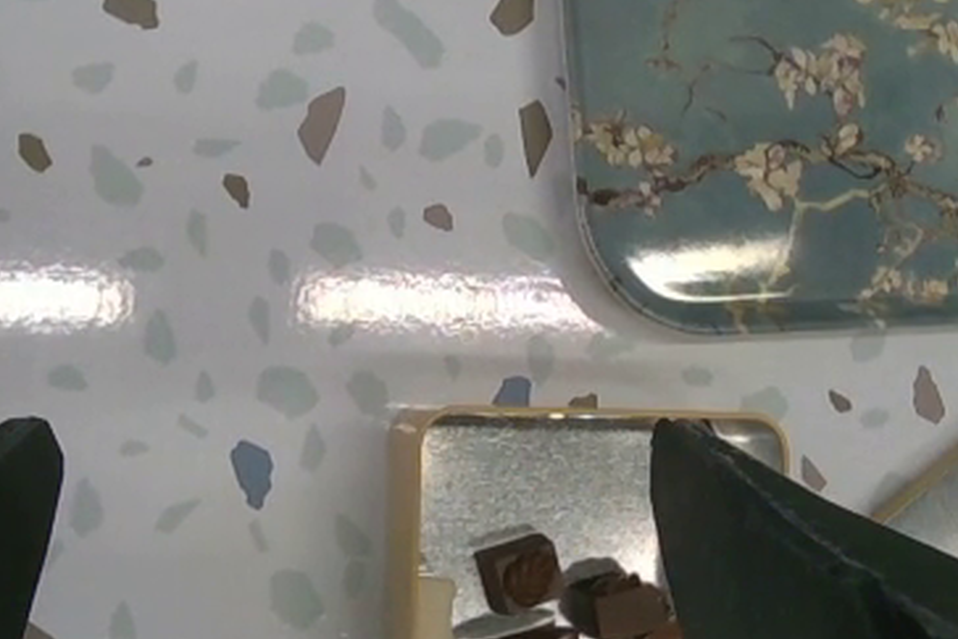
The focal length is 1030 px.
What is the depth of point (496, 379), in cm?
34.3
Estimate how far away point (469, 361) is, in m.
0.342
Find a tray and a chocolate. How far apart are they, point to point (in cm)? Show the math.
Tray: at (901, 64), depth ≈ 37.8 cm
Chocolate: at (522, 569), depth ≈ 31.9 cm
Difference in the image plane ≈ 22.5 cm
Depth difference = 37.8 - 31.9 = 5.9 cm
Distance = sqrt(difference in the image plane^2 + depth difference^2) = sqrt(22.5^2 + 5.9^2) = 23.3 cm
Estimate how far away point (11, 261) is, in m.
0.320
